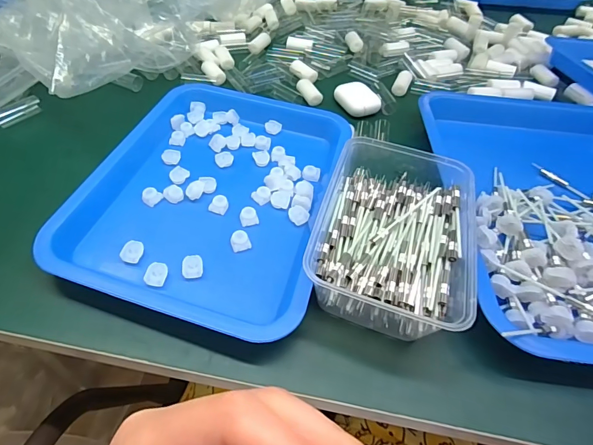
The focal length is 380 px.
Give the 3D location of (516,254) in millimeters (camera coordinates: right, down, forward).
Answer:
(180, 24, 335)

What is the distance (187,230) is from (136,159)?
103mm

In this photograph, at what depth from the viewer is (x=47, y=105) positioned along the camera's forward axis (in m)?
0.435

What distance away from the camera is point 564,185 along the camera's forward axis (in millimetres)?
431

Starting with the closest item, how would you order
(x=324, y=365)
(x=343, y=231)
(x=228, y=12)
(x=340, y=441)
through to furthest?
(x=340, y=441) → (x=324, y=365) → (x=343, y=231) → (x=228, y=12)

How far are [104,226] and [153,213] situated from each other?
0.044m

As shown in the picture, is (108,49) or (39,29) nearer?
(39,29)

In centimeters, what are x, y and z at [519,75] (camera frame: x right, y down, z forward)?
(32.9, -22.2, 57.5)

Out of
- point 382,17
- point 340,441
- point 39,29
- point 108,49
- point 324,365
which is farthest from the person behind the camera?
point 382,17

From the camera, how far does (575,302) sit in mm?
313

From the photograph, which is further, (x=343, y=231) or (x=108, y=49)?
(x=108, y=49)

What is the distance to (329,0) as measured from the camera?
684 mm

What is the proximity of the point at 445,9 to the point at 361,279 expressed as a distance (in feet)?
2.082

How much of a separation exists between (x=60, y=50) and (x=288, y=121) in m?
0.249

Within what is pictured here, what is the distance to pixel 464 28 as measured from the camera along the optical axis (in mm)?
618

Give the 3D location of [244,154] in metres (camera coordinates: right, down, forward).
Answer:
(-0.059, -0.076, 0.414)

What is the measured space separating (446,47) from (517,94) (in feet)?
0.477

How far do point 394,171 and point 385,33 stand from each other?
355 mm

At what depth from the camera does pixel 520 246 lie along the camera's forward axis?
1.107ft

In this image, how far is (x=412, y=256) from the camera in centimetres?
30.9

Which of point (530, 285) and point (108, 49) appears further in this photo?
point (108, 49)

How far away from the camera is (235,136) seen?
42.3 centimetres

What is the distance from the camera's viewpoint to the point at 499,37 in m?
0.644
